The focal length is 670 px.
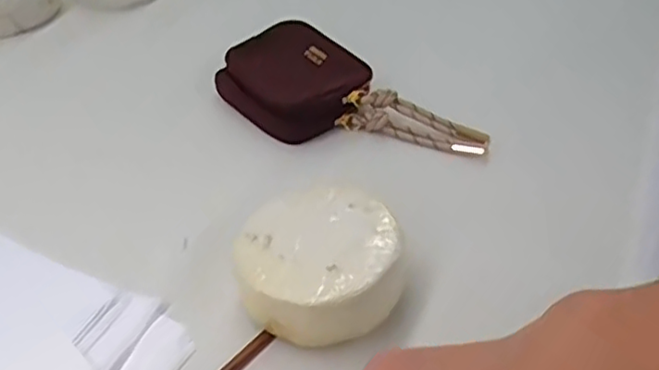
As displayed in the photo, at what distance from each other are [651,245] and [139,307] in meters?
0.355

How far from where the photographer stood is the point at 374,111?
516mm

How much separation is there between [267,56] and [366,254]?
9.27 inches

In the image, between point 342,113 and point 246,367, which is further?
point 342,113

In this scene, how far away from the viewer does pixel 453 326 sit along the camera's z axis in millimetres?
495

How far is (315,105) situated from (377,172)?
69 mm

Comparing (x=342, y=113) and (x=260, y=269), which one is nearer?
(x=260, y=269)

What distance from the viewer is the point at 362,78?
518 millimetres

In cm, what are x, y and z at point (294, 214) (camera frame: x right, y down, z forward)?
(-2.1, 1.8, 40.5)

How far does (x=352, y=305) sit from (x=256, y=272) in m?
0.059

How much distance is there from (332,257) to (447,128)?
179 mm

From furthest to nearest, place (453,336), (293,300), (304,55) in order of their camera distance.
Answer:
1. (304,55)
2. (453,336)
3. (293,300)

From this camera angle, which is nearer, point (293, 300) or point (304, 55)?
point (293, 300)

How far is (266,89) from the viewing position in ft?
1.697

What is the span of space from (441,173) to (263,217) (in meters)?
0.153

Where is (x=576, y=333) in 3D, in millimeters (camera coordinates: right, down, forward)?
(84, 51, 229)

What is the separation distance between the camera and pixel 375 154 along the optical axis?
51.0 cm

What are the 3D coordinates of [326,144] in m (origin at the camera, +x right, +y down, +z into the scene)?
(-0.003, -0.031, 0.517)

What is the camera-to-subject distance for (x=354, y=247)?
37.5 cm

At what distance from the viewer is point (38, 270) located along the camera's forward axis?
432mm

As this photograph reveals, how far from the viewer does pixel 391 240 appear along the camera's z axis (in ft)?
1.234

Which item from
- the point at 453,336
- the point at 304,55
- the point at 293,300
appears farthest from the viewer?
the point at 304,55

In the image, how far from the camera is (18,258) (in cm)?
44.0
